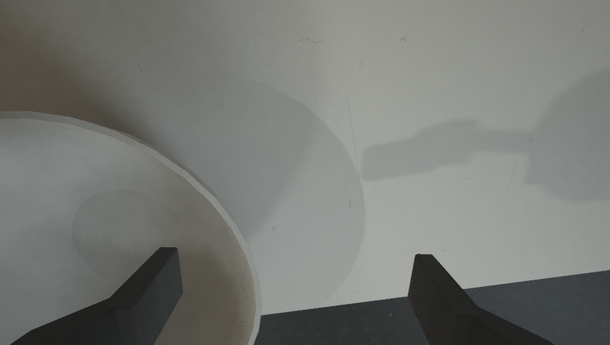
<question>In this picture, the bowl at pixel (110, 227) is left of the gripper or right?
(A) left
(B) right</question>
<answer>(A) left</answer>
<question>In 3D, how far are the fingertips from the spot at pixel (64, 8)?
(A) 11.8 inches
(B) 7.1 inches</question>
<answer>(B) 7.1 inches</answer>
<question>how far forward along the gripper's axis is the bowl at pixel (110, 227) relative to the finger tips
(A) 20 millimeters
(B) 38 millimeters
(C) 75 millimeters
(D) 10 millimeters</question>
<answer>(C) 75 millimeters</answer>
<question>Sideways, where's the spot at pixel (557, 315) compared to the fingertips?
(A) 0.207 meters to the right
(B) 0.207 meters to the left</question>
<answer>(A) 0.207 meters to the right</answer>
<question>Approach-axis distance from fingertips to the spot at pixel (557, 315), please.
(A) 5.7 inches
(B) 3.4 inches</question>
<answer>(B) 3.4 inches</answer>
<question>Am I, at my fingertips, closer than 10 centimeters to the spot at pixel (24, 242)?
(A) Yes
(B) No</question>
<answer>(B) No</answer>
